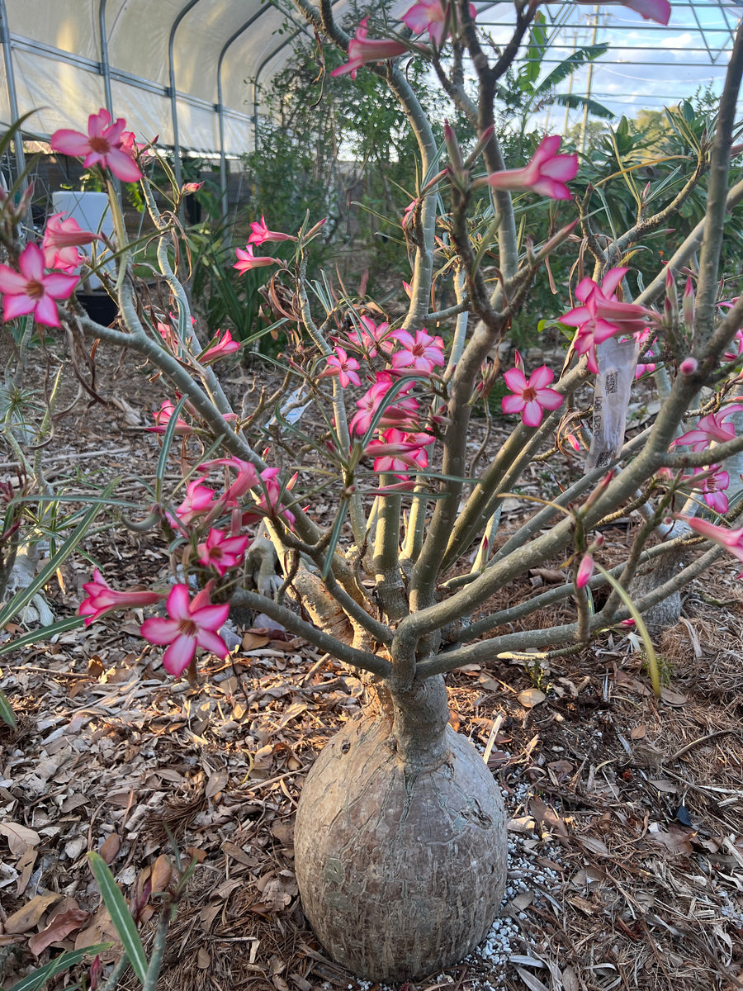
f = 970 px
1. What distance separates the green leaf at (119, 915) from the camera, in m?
approximately 0.880 meters
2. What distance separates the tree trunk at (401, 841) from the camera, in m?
approximately 1.187 meters
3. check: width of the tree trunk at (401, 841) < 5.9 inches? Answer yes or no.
no
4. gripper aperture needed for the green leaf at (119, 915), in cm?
approximately 1.7 centimeters
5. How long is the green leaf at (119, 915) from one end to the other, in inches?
approximately 5.0 inches
